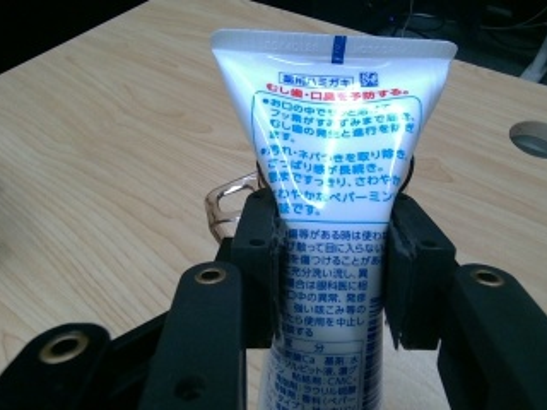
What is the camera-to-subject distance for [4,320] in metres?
0.259

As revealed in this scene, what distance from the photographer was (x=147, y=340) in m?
0.069

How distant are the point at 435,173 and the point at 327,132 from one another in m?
0.246

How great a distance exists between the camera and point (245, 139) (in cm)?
34.9

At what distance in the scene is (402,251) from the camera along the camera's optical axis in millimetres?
77

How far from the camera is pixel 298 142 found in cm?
8.6

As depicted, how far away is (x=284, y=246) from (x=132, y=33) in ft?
1.694

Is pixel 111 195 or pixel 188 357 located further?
pixel 111 195

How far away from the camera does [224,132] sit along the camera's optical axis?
357mm

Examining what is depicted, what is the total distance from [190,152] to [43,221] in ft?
0.428

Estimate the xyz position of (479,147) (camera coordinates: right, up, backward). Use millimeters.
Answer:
(179, 50, -311)

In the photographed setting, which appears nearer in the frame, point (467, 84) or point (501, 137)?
point (501, 137)

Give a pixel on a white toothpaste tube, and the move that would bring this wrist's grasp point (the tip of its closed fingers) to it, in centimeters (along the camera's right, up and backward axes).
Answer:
[332,161], offset (-0.2, 1.6, 2.7)

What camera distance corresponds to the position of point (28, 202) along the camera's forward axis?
32.6cm

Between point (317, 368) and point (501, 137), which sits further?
point (501, 137)

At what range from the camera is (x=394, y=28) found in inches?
66.24

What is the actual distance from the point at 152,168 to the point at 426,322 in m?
0.301

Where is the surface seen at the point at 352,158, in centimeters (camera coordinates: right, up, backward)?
(1.8, 1.1, -8.4)
